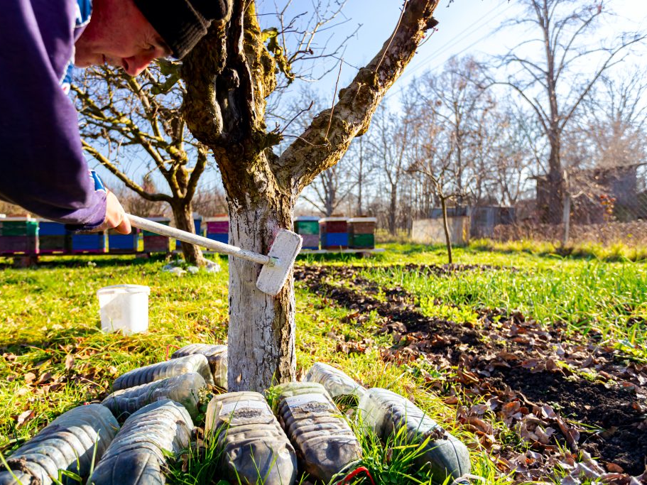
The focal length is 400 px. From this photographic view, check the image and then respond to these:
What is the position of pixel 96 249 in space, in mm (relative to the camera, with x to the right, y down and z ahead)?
(-6301, 196, 10773)

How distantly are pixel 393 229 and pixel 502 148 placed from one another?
8.75 metres

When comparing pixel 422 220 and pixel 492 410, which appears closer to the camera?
pixel 492 410

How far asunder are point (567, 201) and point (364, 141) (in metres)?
15.1

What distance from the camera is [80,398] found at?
2635 millimetres

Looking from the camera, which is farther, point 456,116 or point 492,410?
point 456,116

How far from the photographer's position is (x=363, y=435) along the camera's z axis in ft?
6.51

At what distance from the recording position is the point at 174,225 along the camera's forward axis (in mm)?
10639

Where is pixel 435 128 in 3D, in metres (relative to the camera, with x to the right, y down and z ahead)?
(4.36, -4.47, 15.74)

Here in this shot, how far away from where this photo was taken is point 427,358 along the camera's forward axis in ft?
12.5

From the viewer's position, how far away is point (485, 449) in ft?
7.91

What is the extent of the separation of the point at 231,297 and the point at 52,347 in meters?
2.13

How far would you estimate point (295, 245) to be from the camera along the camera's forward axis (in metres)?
2.24

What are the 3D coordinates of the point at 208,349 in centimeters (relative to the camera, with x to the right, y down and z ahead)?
(-91, 84, 309)

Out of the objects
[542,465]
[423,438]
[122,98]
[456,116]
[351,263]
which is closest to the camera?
[423,438]

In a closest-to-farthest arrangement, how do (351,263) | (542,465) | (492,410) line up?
(542,465)
(492,410)
(351,263)

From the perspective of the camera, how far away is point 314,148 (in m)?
2.50

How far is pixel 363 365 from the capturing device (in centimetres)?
326

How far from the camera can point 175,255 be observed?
1117 cm

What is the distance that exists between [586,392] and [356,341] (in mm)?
2015

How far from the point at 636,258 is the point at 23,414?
40.4 feet

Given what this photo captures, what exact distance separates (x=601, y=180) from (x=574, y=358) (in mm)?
19582

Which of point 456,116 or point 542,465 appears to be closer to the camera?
point 542,465
